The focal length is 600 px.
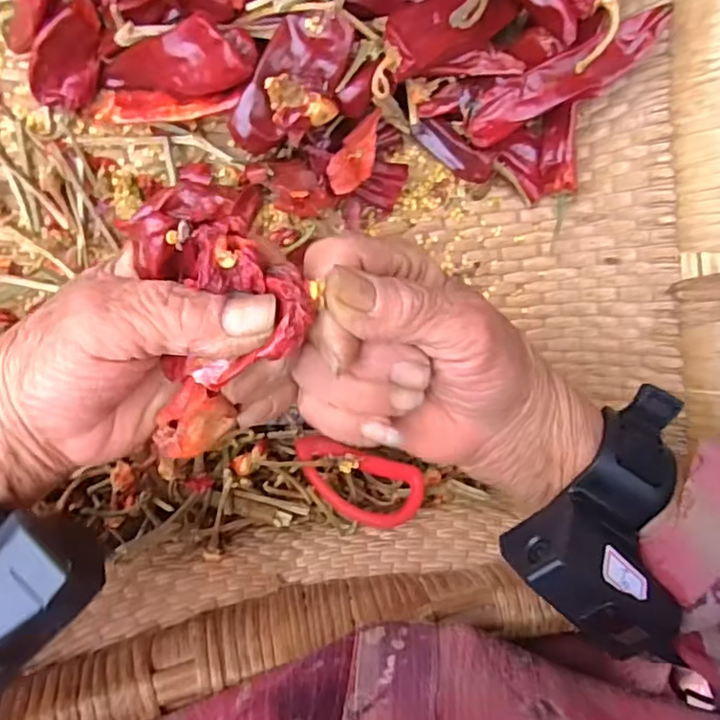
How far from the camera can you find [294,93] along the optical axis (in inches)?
11.33

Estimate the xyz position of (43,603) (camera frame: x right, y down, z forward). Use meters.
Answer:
(-0.095, 0.074, 0.179)

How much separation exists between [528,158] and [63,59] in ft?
0.83

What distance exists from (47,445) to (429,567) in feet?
0.64

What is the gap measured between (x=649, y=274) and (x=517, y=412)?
0.517 ft

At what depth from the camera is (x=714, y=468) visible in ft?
0.81

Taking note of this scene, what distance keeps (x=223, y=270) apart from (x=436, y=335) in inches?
2.80

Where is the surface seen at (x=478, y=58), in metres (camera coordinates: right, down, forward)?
(0.062, -0.156, 0.315)

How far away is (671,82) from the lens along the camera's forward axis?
1.041ft

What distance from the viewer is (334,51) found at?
11.49 inches

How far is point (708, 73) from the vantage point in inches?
11.93

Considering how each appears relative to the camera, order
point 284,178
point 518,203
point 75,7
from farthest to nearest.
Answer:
point 518,203 > point 284,178 > point 75,7

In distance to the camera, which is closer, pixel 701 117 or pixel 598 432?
pixel 598 432

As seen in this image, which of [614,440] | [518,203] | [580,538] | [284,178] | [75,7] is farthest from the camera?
[518,203]

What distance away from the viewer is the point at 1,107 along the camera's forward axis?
30.8 cm

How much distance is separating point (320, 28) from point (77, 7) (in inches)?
4.42

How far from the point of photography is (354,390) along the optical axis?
0.686 feet

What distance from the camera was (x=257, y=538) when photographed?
32.4 cm

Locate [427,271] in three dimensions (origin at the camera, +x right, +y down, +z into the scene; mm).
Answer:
(25, -32, 220)

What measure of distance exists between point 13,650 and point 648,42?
37.5 cm

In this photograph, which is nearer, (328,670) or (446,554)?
(328,670)

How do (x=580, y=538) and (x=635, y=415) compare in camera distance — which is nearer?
(x=580, y=538)

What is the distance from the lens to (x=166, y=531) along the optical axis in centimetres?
29.6
